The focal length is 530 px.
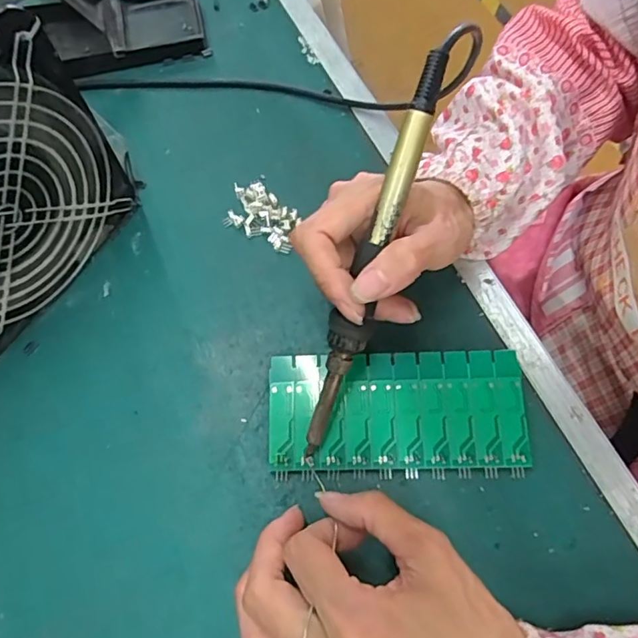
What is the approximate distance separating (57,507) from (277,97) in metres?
0.313

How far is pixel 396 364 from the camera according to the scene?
30.1 cm

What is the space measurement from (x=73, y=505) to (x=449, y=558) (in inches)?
7.78

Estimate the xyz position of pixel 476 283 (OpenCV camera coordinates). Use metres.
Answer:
(0.098, -0.022, 0.330)

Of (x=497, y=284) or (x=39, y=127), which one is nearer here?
(x=39, y=127)

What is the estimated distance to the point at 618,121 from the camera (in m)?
0.347

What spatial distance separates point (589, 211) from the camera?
1.319 feet

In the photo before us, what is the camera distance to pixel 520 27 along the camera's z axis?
353mm

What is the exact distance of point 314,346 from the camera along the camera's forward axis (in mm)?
320

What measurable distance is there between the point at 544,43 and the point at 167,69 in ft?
0.909

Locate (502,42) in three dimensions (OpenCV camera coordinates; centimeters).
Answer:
(12.1, -18.3, 35.4)

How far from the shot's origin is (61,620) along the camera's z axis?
0.876 ft

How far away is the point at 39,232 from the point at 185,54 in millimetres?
209

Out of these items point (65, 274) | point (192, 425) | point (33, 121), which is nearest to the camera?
point (33, 121)

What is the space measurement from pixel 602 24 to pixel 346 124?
0.171m

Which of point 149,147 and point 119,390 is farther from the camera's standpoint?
point 149,147

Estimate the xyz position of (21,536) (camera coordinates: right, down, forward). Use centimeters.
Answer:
(-15.8, 11.5, 28.4)

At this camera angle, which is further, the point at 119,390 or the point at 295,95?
the point at 295,95

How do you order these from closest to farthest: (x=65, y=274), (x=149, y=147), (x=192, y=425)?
(x=192, y=425) < (x=65, y=274) < (x=149, y=147)

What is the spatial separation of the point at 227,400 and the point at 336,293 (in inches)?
4.17

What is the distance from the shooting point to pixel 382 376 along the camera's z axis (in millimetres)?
300

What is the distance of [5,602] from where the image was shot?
0.272 meters

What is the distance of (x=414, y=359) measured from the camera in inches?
11.88
